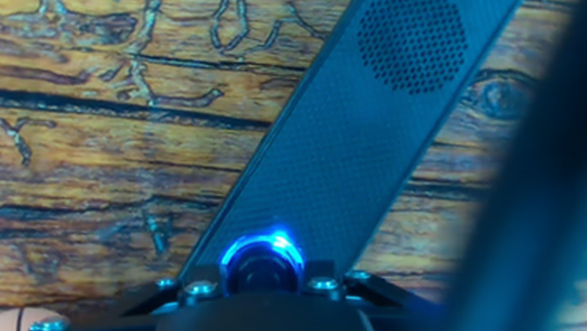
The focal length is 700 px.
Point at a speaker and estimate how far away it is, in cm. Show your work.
Pixel: (435, 0)
Endpoints: (295, 92), (413, 167)
Apparent size = √((413 - 295)² + (167 - 92)²) = 140 px
True size ≈ 5.7 cm
Distance = focal length · true size / apparent size = 700 · 5.7 / 140 = 28.5 cm
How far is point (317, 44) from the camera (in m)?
0.338
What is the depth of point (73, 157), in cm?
32.9
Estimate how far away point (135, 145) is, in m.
0.332
